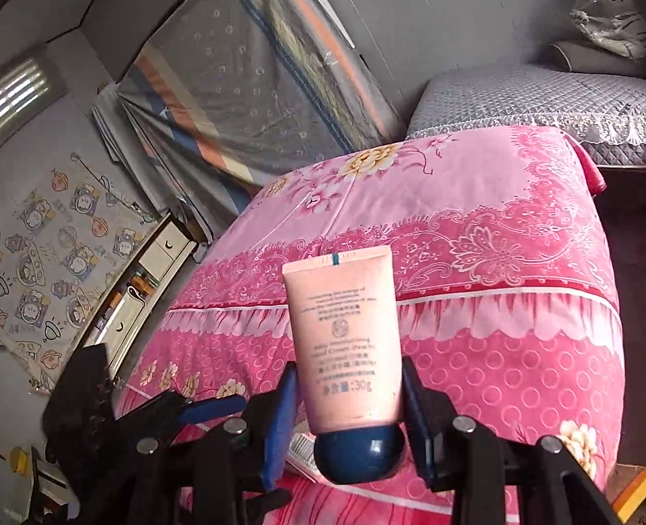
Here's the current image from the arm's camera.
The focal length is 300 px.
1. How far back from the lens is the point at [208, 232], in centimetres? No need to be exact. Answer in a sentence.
Along the camera's viewing axis, the point at [208, 232] is 238 centimetres out.
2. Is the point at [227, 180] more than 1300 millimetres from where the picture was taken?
Yes.
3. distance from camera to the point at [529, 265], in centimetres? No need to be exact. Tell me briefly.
The depth of the point at [529, 265] is 23 centimetres.
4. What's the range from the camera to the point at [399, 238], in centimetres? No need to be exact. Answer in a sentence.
From the lens, the point at [399, 238] is about 36 centimetres away.
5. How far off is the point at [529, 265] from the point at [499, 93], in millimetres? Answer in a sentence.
In the real scene, the point at [499, 93] and the point at [529, 265] are separated by 1068 millimetres, point to point.
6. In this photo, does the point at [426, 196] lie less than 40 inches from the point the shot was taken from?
Yes.
